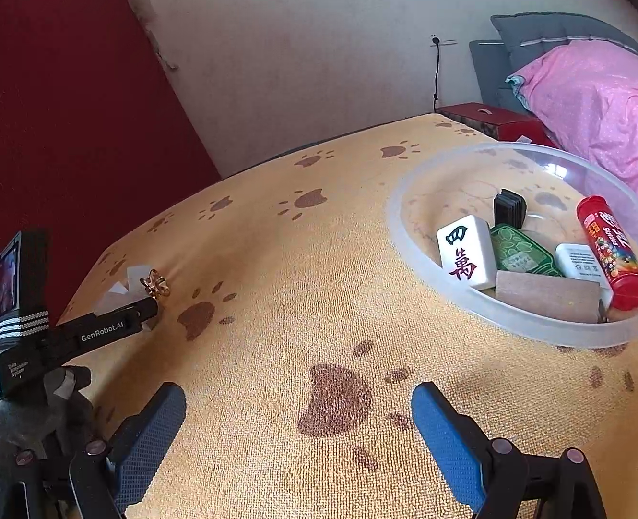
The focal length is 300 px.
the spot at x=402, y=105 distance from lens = 1375 millimeters
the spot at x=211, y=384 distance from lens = 173 millimeters
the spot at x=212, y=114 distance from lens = 1374 millimeters
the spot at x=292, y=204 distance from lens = 335 millimeters
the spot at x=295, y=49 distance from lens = 1212 millimeters
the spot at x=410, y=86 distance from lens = 1310 millimeters
